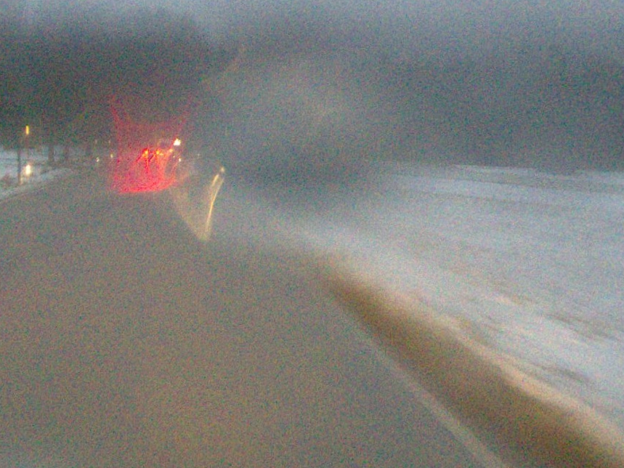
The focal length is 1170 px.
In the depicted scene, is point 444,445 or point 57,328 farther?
point 57,328

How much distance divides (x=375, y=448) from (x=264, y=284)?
6.95 m

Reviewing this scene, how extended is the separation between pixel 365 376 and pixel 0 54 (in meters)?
47.2

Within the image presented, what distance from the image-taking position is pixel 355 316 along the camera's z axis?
436 inches

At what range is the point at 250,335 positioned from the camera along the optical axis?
9845 mm

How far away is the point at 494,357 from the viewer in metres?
8.96

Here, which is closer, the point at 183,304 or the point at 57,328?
the point at 57,328

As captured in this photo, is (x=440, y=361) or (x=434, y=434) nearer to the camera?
(x=434, y=434)

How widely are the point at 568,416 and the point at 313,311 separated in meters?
4.38

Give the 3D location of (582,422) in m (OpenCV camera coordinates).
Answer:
(1.52, 1.01, 6.93)

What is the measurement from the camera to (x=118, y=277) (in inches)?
554

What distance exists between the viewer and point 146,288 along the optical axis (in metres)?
13.0

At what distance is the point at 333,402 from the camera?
7371 millimetres

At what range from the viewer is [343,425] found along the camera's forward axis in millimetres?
6708

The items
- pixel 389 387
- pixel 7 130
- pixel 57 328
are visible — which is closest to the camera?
pixel 389 387

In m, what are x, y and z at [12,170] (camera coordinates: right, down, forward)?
(-12.25, -2.46, 47.21)

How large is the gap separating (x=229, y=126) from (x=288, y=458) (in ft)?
141

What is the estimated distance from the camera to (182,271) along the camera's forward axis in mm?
14858

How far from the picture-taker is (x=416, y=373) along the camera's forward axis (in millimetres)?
8424

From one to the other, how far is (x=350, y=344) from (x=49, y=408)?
3.27 m

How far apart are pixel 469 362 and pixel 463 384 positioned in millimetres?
769

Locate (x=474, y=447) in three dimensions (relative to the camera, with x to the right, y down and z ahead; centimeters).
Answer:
(84, 105, 631)

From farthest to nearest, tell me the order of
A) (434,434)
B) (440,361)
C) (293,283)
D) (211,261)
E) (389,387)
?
(211,261) > (293,283) > (440,361) > (389,387) > (434,434)
